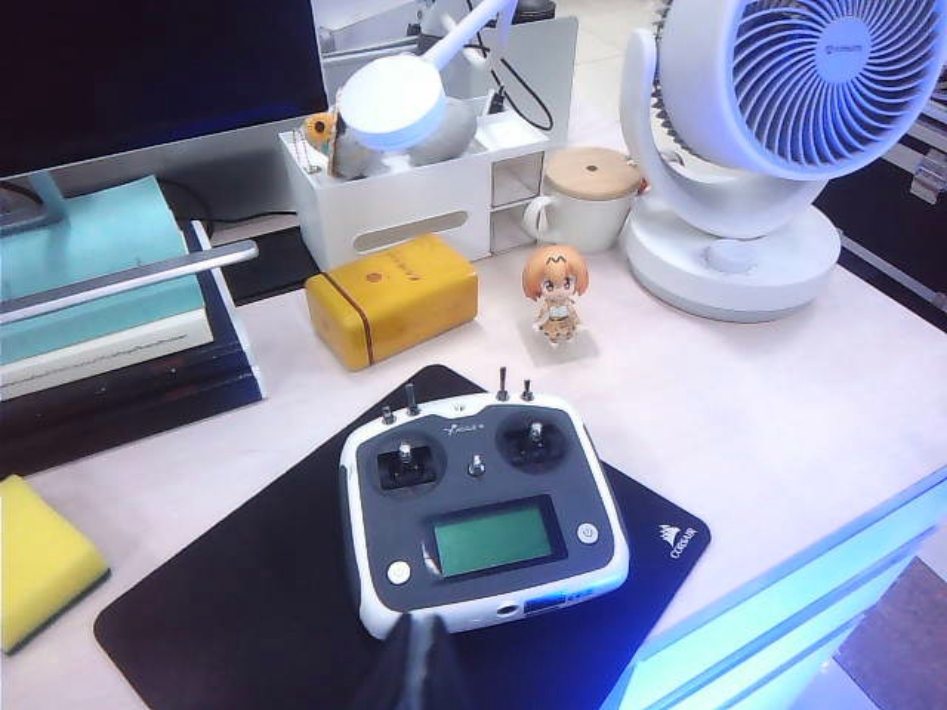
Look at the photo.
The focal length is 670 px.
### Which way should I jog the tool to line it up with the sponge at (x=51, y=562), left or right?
Left

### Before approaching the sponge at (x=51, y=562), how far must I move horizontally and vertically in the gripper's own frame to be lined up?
Left 26.4 cm and down 23.6 cm

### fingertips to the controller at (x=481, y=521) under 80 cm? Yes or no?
Yes

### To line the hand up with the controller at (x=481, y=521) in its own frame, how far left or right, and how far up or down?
Right 0.4 cm and down 21.5 cm

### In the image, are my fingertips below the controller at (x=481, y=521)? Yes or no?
Yes

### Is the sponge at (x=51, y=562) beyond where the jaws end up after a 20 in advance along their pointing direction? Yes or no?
No

